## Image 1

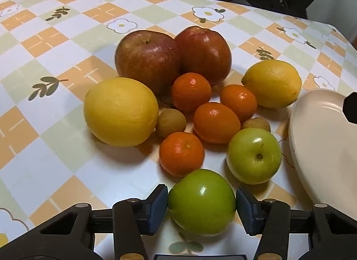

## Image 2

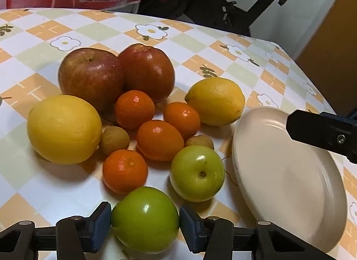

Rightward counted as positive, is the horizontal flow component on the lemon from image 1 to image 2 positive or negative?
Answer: negative
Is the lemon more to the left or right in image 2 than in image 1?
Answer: left
